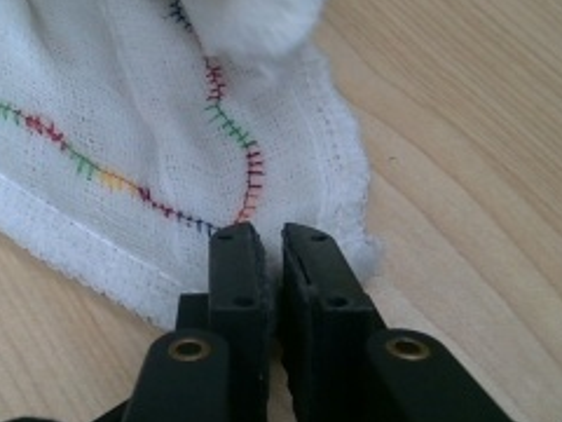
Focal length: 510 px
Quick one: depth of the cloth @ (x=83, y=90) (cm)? 10.1 cm
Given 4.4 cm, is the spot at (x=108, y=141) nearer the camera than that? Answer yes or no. no
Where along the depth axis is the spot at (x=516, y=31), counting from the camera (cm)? 16.1 cm
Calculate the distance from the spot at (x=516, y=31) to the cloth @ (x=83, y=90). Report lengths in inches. 5.0 in
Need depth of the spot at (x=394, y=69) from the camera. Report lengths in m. 0.147 m
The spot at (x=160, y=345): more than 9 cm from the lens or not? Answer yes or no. no
